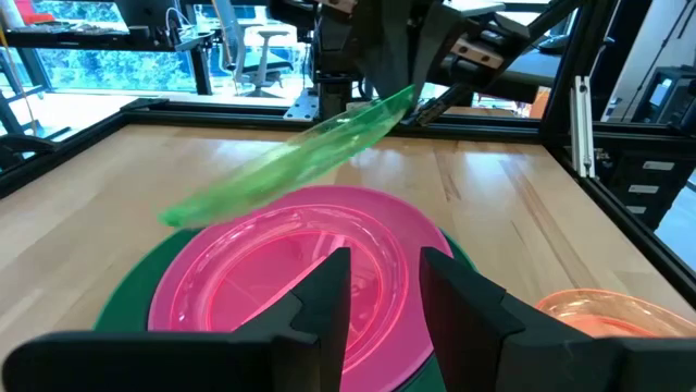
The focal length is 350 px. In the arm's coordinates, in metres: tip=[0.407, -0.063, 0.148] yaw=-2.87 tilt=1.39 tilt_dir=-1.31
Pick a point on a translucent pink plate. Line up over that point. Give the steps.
Translucent pink plate: pixel (283, 272)
Going straight down, the gripper lands: below the picture
Gap right in the picture ≈ -0.056 m
Gap up in the picture ≈ 0.114 m
Picture right, in the arm's axes = (cos(yaw), sin(yaw)) = (cos(-2.87), sin(-2.87)) = (-0.963, -0.268)
Picture up, in the arm's axes = (-sin(yaw), cos(yaw)) = (0.268, -0.963)
Move = gap right × picture right + gap up × picture up = -0.056 × (-0.963, -0.268) + 0.114 × (0.268, -0.963) = (0.084, -0.095) m
Target = tip + move = (0.407, -0.063) + (0.084, -0.095) = (0.491, -0.158) m
Distance to move = √(0.084² + (-0.095)²) = 0.127 m
Lined up to begin with (within 0.02 m)? 0.127 ≥ 0.02, so no
